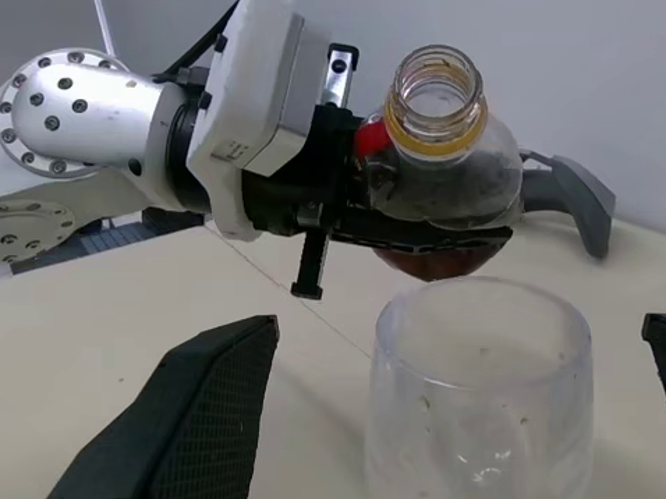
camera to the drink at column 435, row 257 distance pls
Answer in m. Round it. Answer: 0.22 metres
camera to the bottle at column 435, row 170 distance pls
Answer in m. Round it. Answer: 0.17 metres
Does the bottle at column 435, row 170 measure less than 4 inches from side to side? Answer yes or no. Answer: Yes
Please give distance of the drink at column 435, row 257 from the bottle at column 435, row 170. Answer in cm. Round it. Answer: 6 centimetres
